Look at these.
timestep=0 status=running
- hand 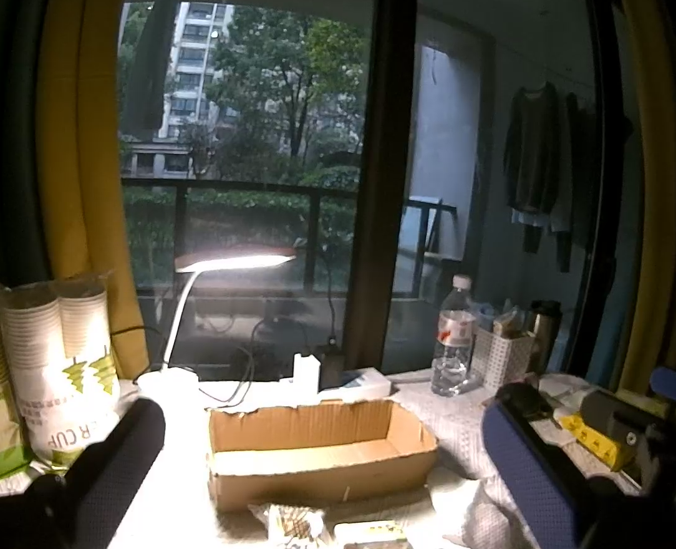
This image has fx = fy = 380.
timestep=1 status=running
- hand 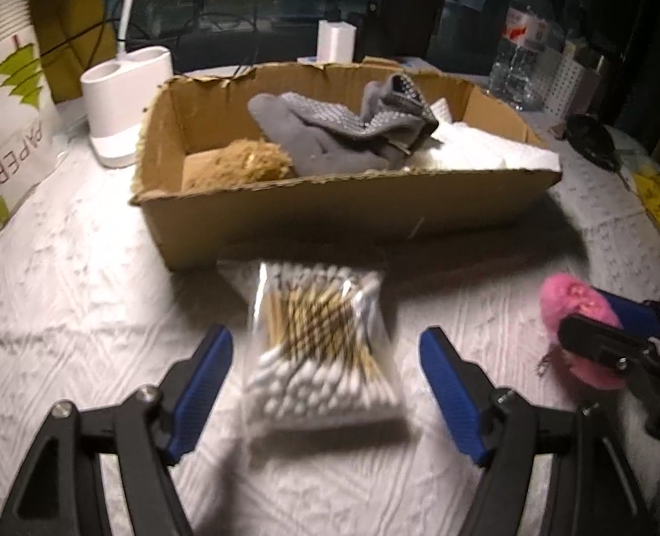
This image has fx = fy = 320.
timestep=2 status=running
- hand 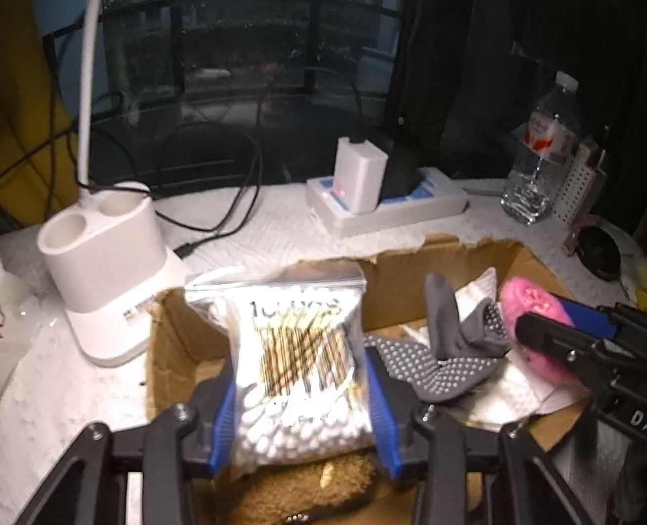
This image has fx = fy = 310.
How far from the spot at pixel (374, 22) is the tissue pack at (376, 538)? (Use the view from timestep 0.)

about 87.5 cm

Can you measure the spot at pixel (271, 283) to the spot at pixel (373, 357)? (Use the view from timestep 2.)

about 5.3 cm

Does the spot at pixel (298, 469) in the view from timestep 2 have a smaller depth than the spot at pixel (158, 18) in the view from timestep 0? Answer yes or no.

yes

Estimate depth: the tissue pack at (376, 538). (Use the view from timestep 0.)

about 29.4 cm

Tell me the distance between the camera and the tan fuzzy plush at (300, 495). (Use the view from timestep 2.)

about 9.5 cm

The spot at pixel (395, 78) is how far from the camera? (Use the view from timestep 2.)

about 37.9 cm

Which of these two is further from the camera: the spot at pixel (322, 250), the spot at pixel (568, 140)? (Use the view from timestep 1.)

the spot at pixel (568, 140)

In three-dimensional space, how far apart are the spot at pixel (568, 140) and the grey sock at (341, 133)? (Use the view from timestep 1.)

about 38.6 cm

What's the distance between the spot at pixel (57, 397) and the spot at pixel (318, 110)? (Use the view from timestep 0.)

about 65.4 cm

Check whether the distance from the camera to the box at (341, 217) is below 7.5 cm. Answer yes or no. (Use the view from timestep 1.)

no

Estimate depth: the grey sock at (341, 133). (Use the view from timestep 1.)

about 16.9 cm

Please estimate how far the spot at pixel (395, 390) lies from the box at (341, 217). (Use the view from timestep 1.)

about 8.3 cm

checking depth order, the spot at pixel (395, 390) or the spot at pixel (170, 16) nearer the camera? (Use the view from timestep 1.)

the spot at pixel (395, 390)

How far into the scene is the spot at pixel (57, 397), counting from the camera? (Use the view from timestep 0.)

about 32.2 cm

